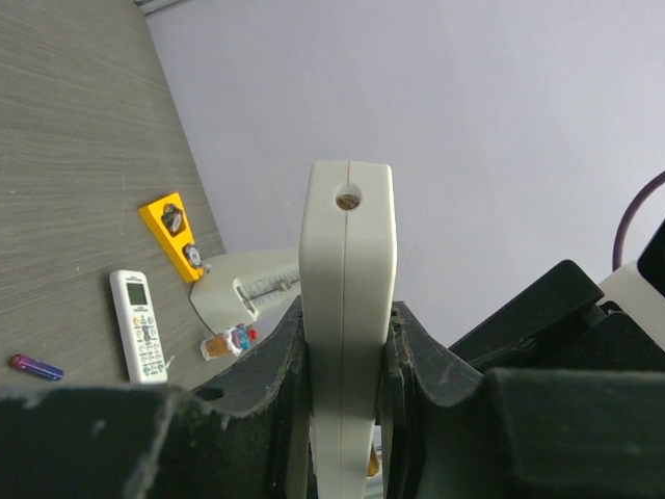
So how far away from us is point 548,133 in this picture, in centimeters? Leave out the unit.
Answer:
77.7
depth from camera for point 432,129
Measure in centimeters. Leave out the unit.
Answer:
80.4
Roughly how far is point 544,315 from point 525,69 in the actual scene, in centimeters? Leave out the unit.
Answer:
71.9
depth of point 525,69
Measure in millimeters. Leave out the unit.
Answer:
769
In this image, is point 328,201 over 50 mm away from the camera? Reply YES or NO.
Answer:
YES
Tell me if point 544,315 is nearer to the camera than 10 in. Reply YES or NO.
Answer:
YES
